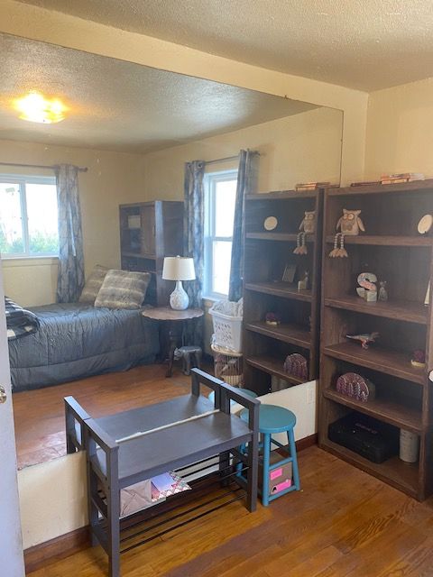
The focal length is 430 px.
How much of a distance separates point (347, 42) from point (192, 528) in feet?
7.79

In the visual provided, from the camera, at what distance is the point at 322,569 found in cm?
182

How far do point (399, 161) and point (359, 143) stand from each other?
1.02ft

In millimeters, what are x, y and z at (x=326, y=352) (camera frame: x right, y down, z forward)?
(677, 393, 2660)

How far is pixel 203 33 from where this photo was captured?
186cm

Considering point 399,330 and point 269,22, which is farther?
point 399,330

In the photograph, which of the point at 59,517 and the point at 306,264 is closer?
the point at 59,517

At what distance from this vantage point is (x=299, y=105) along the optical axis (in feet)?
8.33

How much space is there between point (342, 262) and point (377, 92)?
1.12m

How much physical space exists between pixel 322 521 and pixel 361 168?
214cm

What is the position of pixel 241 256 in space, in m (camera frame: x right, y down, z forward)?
(0.16, -0.21, 2.78)

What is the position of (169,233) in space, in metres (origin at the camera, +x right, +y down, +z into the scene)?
(-0.27, -0.32, 2.50)

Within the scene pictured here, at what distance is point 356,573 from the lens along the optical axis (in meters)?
1.80

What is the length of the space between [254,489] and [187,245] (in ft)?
4.56

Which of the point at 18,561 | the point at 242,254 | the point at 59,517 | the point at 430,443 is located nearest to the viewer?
the point at 18,561

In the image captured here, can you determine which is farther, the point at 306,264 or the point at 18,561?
the point at 306,264

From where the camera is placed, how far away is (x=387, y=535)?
201 centimetres

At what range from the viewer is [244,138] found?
8.46 feet

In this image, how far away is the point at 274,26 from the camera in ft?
5.90

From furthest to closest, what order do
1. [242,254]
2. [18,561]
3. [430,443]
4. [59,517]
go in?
[242,254], [430,443], [59,517], [18,561]

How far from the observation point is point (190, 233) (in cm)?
259

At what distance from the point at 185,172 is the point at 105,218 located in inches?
22.9

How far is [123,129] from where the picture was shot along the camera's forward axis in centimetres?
224
